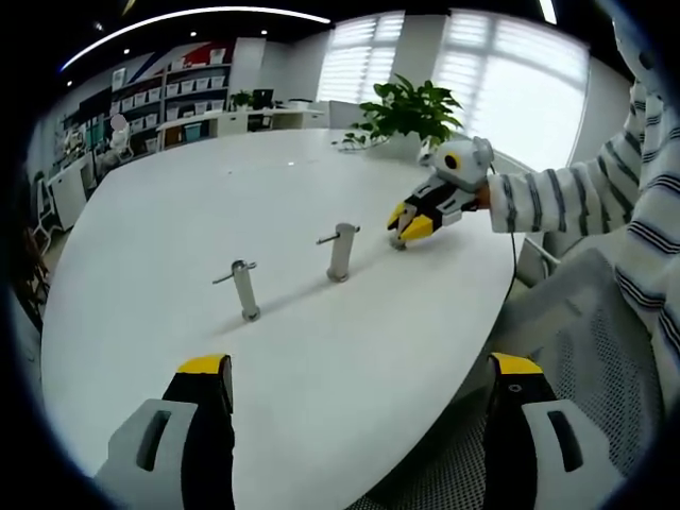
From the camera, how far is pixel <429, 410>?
Approximately 15.2 centimeters.
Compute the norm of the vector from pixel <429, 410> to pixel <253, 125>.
Roughly 418.9 centimeters.
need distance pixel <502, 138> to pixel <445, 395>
Looks like 248.4 centimeters.
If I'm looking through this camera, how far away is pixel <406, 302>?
I'd estimate 24.6 centimeters.
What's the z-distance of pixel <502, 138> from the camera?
Roughly 168.9 centimeters from the viewpoint.
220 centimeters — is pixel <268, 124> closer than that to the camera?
no
